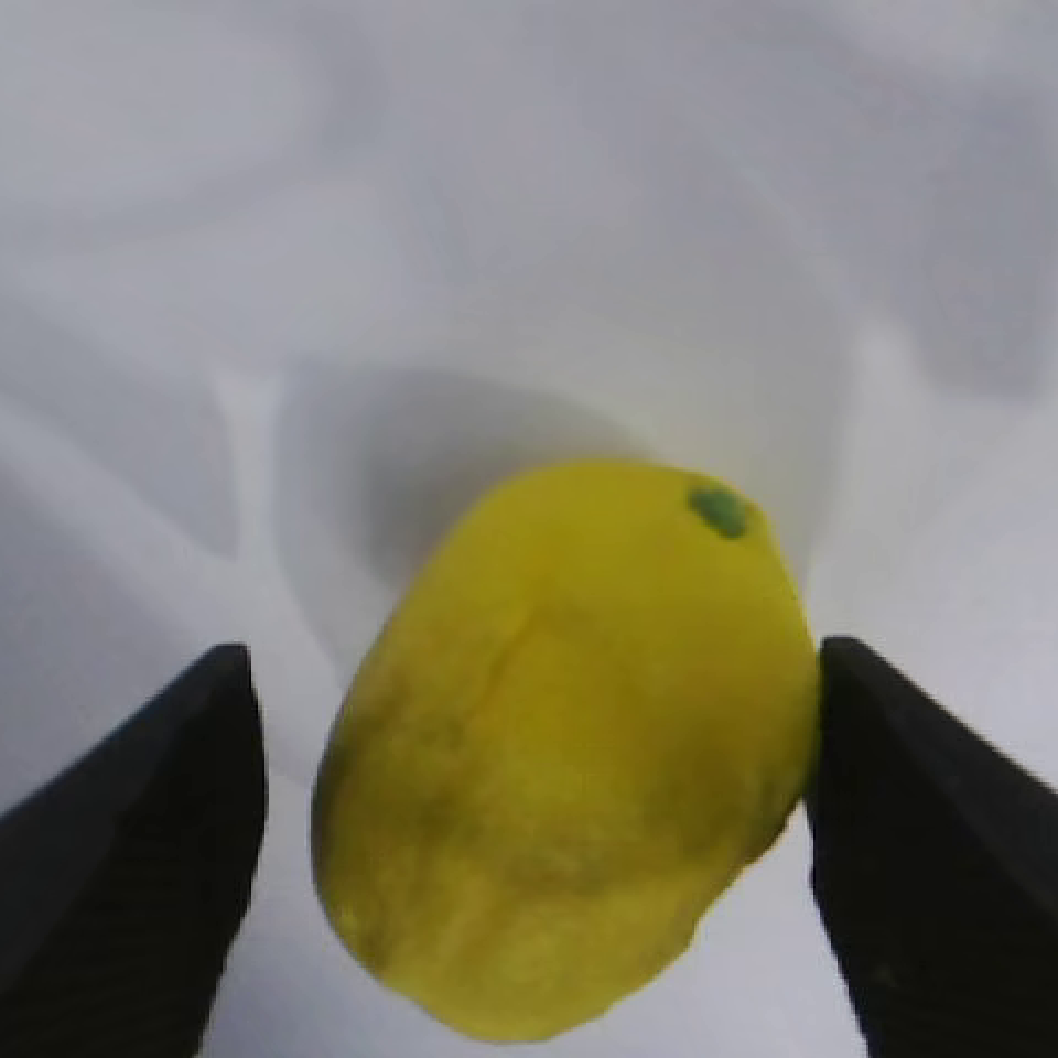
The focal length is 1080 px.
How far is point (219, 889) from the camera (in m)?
0.105
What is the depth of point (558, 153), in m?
0.116
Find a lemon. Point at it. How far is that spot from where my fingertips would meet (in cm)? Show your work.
Where the fingertips would meet: pixel (527, 715), depth ≈ 12.1 cm
Lemon: pixel (574, 737), depth ≈ 9.6 cm
Ahead = object depth - fingertip depth = 9.6 - 12.1 = -2.5 cm
Right of the fingertips ≈ 0.4 cm
Down from the fingertips ≈ -0.3 cm
Total distance = √(ahead² + right² + down²) = √((-2.5)² + 0.4² + (-0.3)²) = 2.5 cm
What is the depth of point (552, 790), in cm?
9.5
